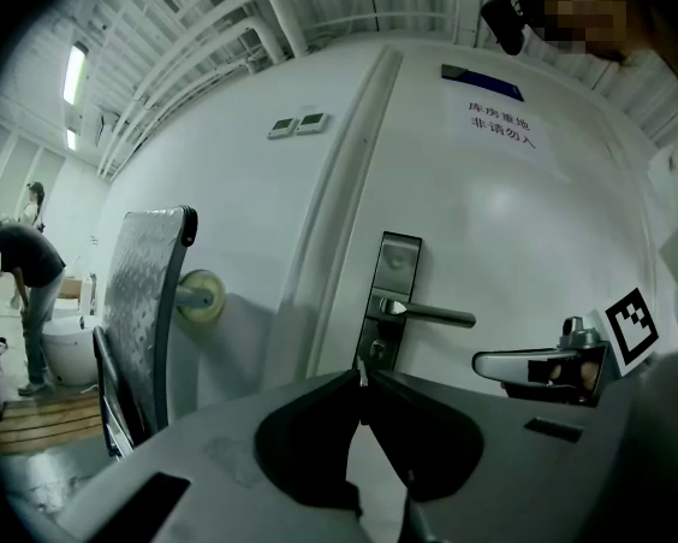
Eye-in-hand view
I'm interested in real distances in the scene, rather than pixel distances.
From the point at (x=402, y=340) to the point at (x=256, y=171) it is 58 cm.
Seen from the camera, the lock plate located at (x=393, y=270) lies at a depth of 29 cm.
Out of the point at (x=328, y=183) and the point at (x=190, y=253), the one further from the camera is the point at (x=190, y=253).
